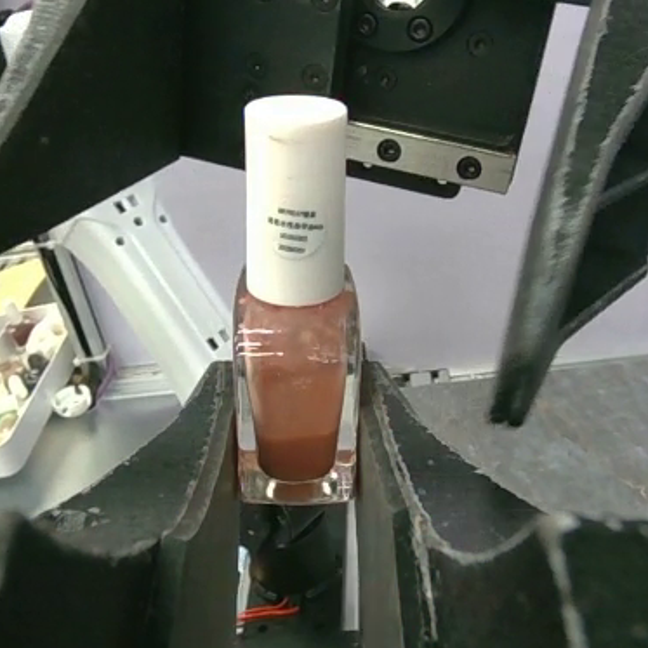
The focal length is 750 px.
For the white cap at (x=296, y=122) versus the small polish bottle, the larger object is the small polish bottle.
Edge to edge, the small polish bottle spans 1.9 centimeters.
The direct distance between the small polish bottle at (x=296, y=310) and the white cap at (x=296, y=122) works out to 2.9 centimeters.
